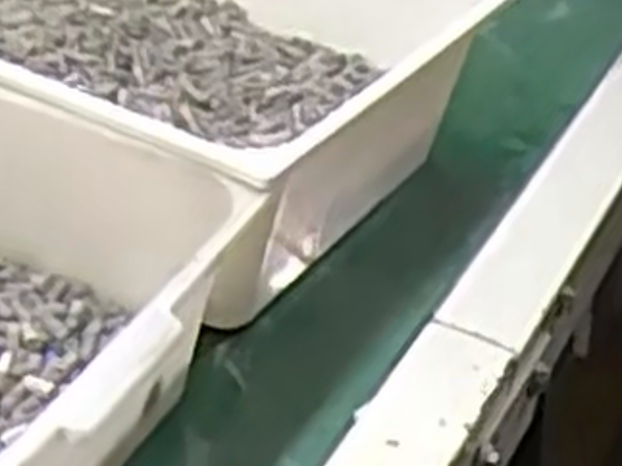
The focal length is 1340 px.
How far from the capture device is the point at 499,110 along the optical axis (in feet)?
2.93

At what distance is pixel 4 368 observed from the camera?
0.60 m

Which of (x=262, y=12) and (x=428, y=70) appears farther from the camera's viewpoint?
(x=262, y=12)

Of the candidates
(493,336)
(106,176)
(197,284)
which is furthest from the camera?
(493,336)

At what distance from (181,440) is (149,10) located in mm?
364

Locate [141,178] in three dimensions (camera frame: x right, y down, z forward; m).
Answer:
(-0.079, -0.026, 0.621)

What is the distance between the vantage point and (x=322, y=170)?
0.69m

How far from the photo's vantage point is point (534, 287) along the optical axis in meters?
0.73

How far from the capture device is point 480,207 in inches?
31.98

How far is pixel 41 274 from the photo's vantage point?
2.168 ft

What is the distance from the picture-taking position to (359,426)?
24.75 inches

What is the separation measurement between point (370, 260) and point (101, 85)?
20.9cm

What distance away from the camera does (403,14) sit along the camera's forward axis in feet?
2.77

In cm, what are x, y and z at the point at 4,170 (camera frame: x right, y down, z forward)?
(-15.2, -3.1, 65.5)

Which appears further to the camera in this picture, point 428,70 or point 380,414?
point 428,70

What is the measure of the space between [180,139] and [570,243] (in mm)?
271

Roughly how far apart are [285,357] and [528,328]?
13.1cm

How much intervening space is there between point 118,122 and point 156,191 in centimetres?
3.7

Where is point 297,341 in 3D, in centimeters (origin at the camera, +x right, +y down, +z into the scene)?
(-0.7, 5.6, 68.8)

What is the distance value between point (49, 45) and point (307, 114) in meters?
0.17

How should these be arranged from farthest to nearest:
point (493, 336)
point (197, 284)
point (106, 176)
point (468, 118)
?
point (468, 118)
point (493, 336)
point (106, 176)
point (197, 284)

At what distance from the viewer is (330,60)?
0.84 metres

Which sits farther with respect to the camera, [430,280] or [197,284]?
[430,280]
